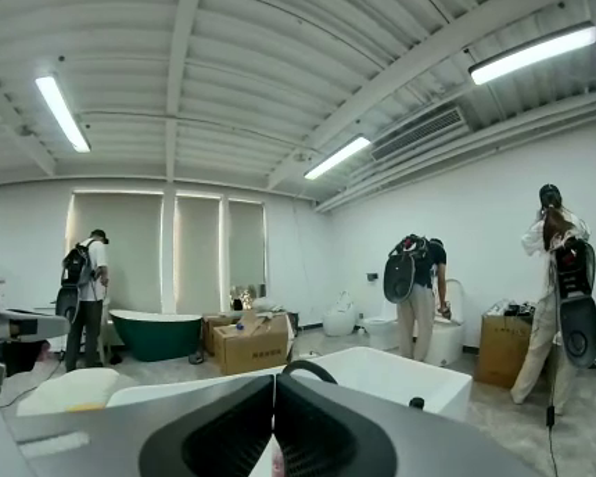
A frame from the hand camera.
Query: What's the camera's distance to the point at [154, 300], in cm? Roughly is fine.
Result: Around 258 cm
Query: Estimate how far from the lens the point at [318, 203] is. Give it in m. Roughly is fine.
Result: Around 4.19 m
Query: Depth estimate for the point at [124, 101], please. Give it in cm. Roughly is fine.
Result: Around 146 cm
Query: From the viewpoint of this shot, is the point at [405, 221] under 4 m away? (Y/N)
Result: Y
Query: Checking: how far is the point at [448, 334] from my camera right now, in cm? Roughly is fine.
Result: Around 180 cm
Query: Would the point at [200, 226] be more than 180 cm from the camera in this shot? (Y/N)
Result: Y
